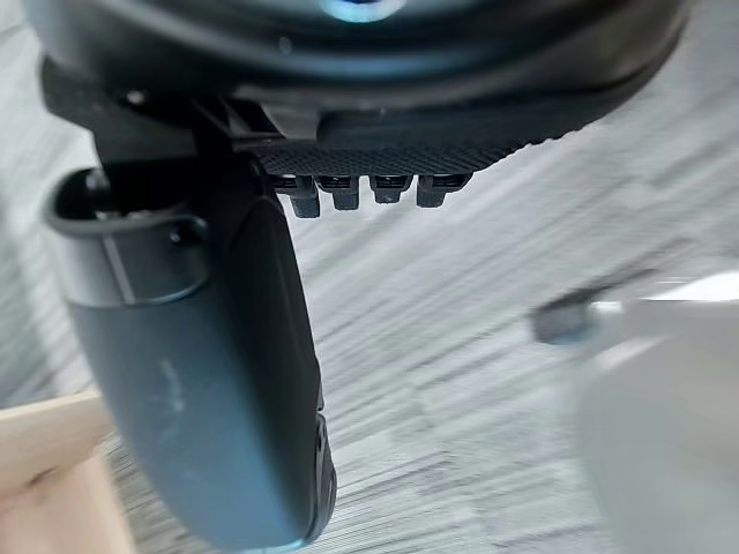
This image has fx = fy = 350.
1. From the camera, how far is pixel (x=446, y=454)?
The depth is 24.1 inches.
2. Compared with pixel (x=403, y=331), is pixel (x=664, y=53) closer to the camera? (yes/no)
Yes.
3. the depth at pixel (x=365, y=350)?
About 26.3 inches from the camera.
4. Which has the larger depth value, pixel (x=415, y=472) or pixel (x=194, y=62)?
I'd go with pixel (x=415, y=472).
5. Estimate depth: pixel (x=375, y=521).
26.4 inches.
